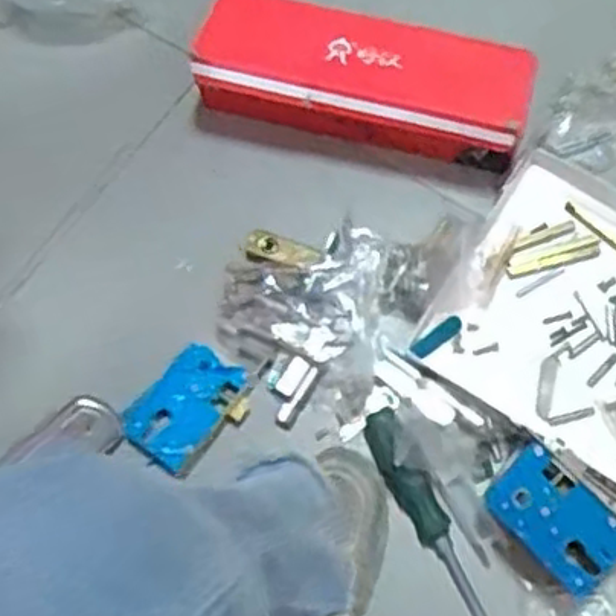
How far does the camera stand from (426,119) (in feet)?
2.415

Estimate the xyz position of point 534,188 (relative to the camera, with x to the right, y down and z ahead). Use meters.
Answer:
(0.199, -0.105, 0.770)

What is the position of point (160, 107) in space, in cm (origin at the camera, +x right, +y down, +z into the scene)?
(-13.6, -18.8, 83.5)

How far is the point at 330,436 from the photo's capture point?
0.728 meters

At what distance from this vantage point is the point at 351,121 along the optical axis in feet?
2.509

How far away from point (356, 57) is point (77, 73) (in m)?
0.275

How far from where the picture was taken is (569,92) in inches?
31.62

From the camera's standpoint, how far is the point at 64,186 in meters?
0.837

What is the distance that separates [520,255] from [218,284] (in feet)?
0.837

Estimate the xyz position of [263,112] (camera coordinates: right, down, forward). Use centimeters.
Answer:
(-3.9, -17.3, 78.3)

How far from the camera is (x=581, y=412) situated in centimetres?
72.3

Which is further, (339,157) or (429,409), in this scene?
(339,157)

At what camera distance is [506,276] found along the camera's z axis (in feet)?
2.471

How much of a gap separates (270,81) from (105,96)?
18.7 centimetres

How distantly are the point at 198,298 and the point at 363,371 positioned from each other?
150 mm

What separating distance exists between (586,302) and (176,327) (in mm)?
340

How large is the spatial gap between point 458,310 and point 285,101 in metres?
0.229

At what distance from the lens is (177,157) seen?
83.1cm

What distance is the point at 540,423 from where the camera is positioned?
2.369ft
